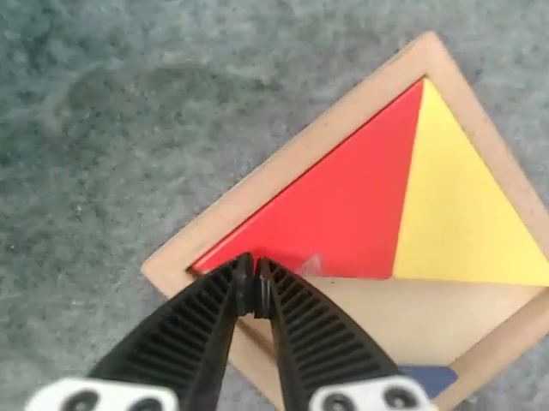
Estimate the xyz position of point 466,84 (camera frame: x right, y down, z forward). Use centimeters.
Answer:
(6.0, -4.0, 12.7)

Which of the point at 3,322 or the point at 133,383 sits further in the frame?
the point at 3,322

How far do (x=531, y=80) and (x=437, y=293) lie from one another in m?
0.09

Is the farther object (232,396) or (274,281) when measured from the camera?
(232,396)

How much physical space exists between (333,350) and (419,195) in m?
0.07

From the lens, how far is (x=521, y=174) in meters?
0.14

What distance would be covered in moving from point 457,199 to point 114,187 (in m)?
0.12

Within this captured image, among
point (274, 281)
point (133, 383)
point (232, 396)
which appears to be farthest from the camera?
point (232, 396)

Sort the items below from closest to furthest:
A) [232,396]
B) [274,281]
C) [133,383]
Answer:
[133,383], [274,281], [232,396]

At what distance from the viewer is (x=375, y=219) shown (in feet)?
0.43

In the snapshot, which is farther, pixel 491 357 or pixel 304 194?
pixel 491 357

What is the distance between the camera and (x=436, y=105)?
0.13 meters

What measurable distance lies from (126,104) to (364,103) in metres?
0.07

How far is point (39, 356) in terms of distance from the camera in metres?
0.13

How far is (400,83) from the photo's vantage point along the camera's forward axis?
124 mm

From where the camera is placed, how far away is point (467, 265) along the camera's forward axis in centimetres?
14.0

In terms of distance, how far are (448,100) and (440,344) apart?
93 millimetres

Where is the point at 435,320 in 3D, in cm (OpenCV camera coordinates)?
(5.9, 4.5, 15.1)

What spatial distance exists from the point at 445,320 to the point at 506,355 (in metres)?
0.03

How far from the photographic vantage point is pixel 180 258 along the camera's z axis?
12.5cm

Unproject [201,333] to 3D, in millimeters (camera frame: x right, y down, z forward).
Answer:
(-19, 30, 90)

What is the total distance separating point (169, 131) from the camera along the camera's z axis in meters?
0.12

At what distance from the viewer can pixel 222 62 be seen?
0.12m
